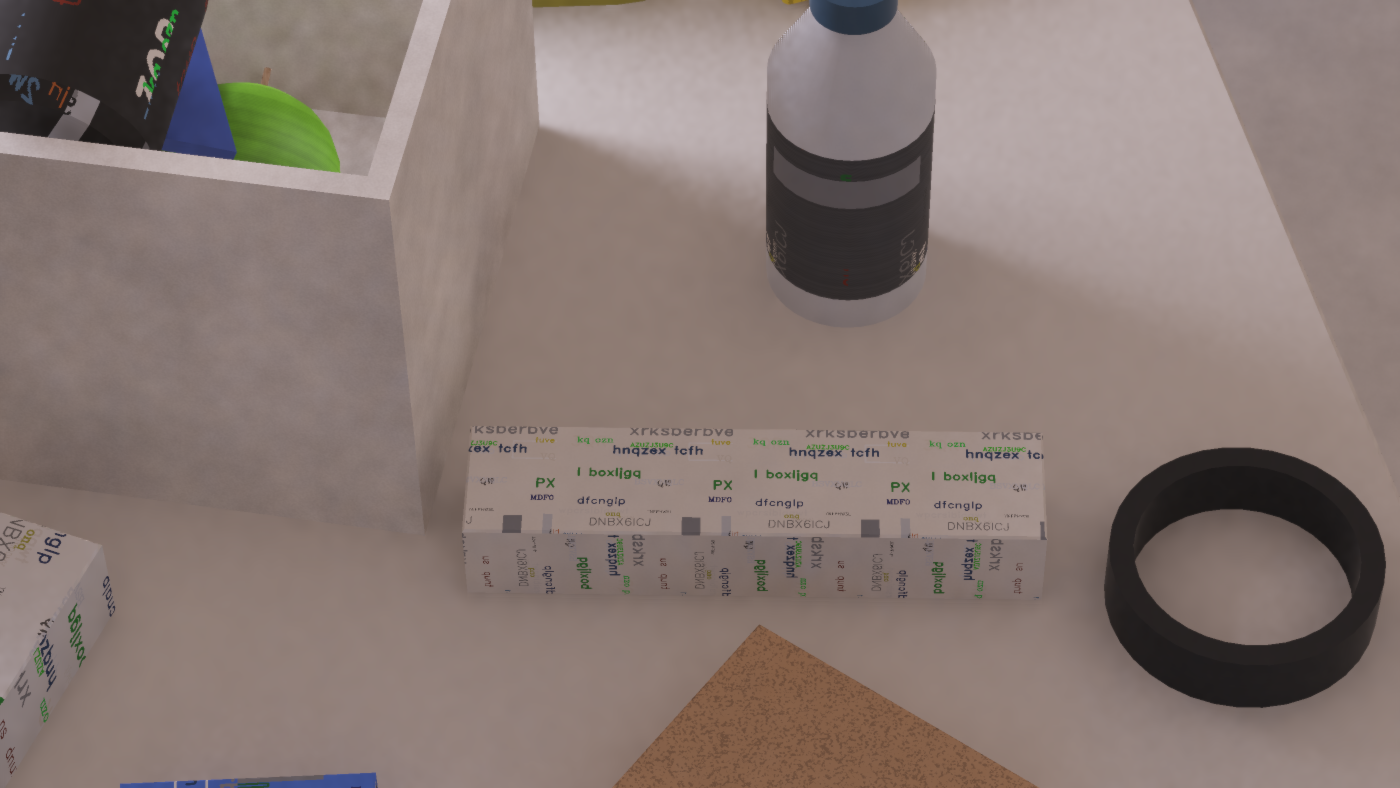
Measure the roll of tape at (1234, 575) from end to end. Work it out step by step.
True span ≈ 9.1 cm
Opposite edges: (1107, 557), (1380, 596)
Span in pixels = √((1380 − 1107)² + (596 − 557)²) = 276 px
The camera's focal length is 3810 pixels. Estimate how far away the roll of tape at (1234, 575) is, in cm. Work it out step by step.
Distance from the camera = focal length × true span ÷ span in pixels = 3810 × 9.1 ÷ 276 = 125.6 cm
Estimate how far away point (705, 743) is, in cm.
122.8
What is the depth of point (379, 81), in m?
1.427
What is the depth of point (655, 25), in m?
1.477
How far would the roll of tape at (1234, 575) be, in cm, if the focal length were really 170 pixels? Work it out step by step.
Distance from the camera = focal length × true span ÷ span in pixels = 170 × 9.1 ÷ 276 = 5.6 cm
